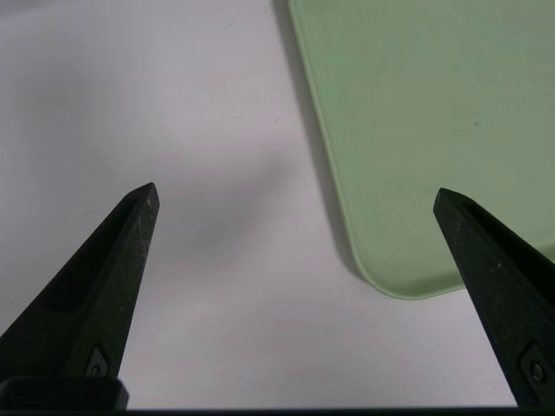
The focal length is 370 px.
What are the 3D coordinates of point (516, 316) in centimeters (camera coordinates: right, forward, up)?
(5.4, 8.5, -2.4)

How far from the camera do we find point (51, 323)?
0.07 m

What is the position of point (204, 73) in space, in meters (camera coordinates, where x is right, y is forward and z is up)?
(-0.043, 0.219, 0.079)

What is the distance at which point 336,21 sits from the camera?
0.21 metres

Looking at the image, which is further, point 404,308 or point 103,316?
point 404,308

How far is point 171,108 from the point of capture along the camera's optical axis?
22.0cm

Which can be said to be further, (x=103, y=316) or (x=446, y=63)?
(x=446, y=63)

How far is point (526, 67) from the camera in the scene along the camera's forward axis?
0.708 feet

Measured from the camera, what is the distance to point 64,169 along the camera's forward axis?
222 mm

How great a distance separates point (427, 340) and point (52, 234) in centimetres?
23.8

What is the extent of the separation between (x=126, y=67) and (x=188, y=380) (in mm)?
194

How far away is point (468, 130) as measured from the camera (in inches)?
8.59

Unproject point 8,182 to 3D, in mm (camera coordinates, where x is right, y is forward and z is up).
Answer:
(-165, 222, 16)

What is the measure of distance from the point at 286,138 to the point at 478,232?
138mm

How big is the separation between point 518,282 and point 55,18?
0.26 m

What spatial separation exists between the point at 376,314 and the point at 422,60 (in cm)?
15.1

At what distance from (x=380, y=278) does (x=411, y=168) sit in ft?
0.22

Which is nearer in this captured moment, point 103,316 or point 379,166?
point 103,316

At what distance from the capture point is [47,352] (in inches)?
2.52

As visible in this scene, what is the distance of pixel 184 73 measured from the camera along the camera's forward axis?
0.22 m

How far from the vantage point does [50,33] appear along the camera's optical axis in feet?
0.71
